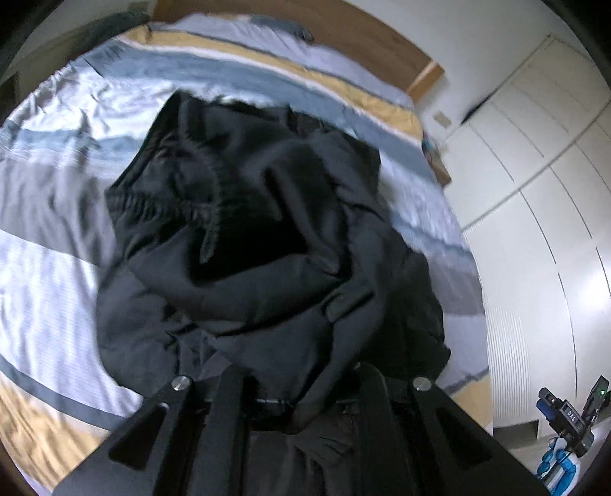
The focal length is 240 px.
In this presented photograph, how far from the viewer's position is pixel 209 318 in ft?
0.253

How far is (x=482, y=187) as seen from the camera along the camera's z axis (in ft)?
3.939

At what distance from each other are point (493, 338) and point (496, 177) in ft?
3.349

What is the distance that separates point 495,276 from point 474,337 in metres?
0.845

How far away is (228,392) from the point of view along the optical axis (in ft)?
0.201

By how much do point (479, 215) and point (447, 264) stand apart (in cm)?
101.1

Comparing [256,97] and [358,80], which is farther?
[358,80]

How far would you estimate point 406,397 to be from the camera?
62 millimetres

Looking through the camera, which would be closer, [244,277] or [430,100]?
[244,277]

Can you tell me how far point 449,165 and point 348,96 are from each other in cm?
109.9

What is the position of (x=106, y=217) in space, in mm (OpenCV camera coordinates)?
(-274, -54, 238)

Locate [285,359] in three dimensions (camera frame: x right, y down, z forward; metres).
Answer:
(-0.006, 0.035, 0.074)

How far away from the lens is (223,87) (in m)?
0.516

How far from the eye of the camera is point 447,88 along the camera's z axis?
1.118 meters

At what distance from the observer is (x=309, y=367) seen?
0.072 metres

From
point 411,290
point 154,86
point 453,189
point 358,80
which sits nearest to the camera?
point 411,290

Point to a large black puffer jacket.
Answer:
[248, 237]

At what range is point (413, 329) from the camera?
0.949 ft
